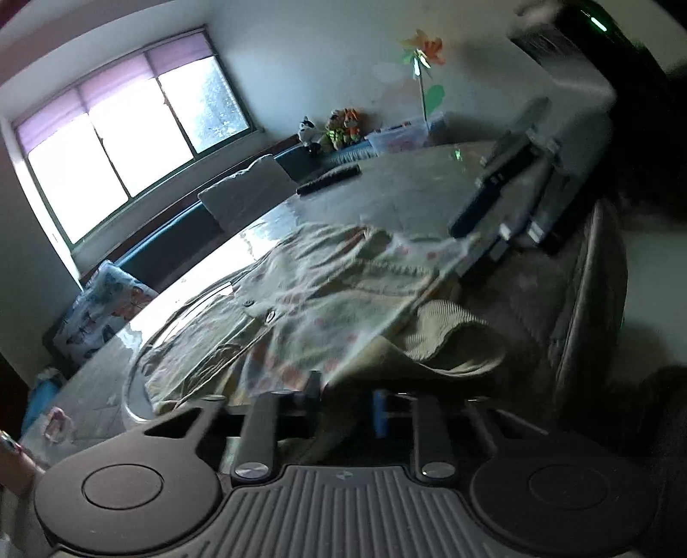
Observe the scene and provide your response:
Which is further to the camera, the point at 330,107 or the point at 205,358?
the point at 330,107

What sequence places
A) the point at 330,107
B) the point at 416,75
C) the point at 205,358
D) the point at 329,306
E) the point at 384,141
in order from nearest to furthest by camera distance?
the point at 329,306, the point at 205,358, the point at 416,75, the point at 384,141, the point at 330,107

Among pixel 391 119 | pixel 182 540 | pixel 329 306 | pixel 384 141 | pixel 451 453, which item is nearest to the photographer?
pixel 182 540

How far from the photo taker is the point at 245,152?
2.661 metres

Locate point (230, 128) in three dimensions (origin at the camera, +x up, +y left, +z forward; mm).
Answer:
(1679, 1130, 2629)

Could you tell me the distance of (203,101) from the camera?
7.790 feet

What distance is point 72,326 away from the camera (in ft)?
4.035

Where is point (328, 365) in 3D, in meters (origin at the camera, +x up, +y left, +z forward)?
(-0.041, 0.012, 0.204)

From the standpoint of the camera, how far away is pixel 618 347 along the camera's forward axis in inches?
5.24

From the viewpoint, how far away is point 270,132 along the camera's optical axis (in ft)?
8.819

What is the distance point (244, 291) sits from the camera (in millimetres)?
405

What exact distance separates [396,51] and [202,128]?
1.937m

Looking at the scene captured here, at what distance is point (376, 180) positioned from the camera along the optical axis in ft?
1.922

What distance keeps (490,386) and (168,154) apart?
304.6cm

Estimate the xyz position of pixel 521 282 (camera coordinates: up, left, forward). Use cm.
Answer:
(1.4, -12.8, 20.9)

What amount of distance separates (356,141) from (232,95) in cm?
160.2

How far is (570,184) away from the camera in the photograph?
11.9 centimetres

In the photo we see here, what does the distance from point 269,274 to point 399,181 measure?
283 mm

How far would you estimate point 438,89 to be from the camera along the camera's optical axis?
4.288 ft

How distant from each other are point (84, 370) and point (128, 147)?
8.308 ft

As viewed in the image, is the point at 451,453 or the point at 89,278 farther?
the point at 89,278

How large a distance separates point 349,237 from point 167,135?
283.5 cm

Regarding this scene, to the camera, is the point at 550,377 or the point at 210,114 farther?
the point at 210,114
